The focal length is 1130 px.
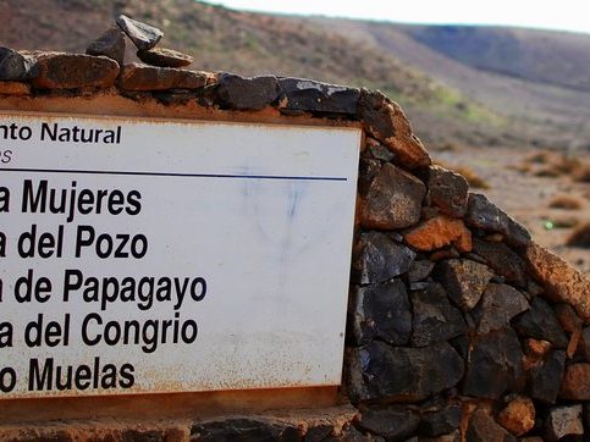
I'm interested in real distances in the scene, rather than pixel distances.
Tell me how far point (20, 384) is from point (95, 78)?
1.43 metres

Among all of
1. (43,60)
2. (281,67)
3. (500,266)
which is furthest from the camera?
(281,67)

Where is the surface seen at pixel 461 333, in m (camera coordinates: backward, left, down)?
(-5.98, -0.89, 0.60)

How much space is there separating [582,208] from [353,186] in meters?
18.7

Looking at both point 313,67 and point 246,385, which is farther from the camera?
point 313,67

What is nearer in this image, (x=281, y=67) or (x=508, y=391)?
(x=508, y=391)

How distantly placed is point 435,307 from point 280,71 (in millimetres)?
32812

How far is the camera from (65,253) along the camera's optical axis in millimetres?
5133

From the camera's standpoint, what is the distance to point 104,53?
17.8ft

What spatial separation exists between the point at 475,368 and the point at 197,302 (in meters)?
1.61

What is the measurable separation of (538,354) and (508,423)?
408 millimetres

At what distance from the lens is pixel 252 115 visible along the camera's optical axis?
5615 mm

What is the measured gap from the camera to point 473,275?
600 cm

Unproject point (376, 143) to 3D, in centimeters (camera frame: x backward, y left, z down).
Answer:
(-586, -43, -40)

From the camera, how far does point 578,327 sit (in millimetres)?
6295

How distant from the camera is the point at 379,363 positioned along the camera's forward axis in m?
5.80

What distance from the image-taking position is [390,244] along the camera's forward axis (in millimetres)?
5828

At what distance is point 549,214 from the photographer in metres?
22.2

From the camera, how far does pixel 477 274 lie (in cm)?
602

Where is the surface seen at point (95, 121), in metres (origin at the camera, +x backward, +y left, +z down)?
(-5.20, 0.91, -0.46)

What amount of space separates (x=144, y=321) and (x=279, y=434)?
88 centimetres

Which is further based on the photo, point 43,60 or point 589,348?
point 589,348

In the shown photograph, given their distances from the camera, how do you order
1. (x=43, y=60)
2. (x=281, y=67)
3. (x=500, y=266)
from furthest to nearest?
(x=281, y=67) → (x=500, y=266) → (x=43, y=60)
